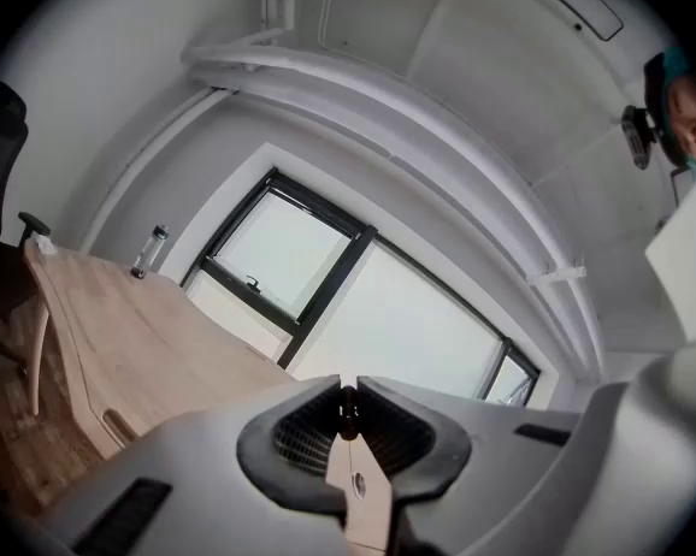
How far is the point at [347, 414] located from the spot at [460, 266] in cm?
Approximately 127.2 centimetres
Looking at this photo, would you say the point at [347, 414] is nearer to the camera than the spot at [267, 139]? Write 1 for yes and 0 for no.
1
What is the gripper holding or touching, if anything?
The gripper's dark jaws appear to be holding a flat, pale pinkish-beige piece with a small hole in it.
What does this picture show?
It shows a fisheye view from a gripper in a white-walled room with a wooden table, a window and pipes overhead.
How much distance separates the camera from the spot at [458, 200] in cm?
Approximately 92.0 centimetres
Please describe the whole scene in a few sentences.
A tilted, wide-angle view shows a room with white walls, pale pipes near the ceiling and a dark-framed window. A light wooden table with a clear bottle on it stands to the left, near part of a black chair. The gripper is at the bottom of the view, and part of a person is visible at the right edge.
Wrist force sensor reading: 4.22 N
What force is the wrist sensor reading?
The wrist force sensor reads 4.22 N.
